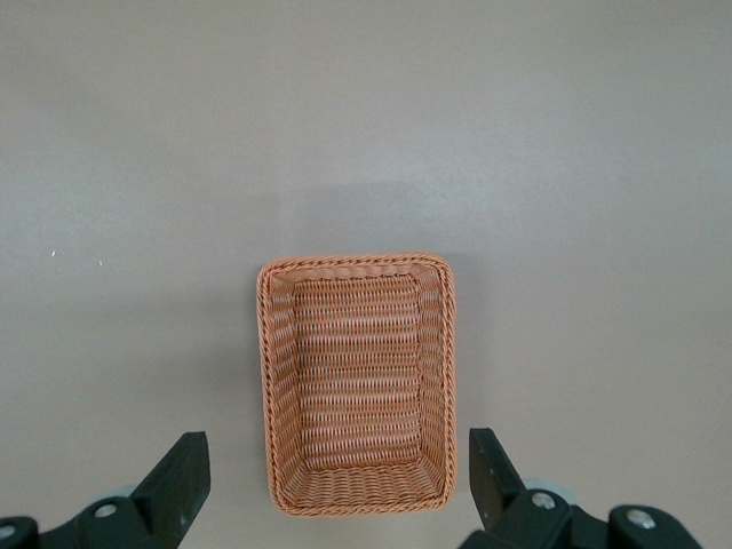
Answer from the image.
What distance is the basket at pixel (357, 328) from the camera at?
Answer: About 23.6 inches.
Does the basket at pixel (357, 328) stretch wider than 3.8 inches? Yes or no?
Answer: Yes.
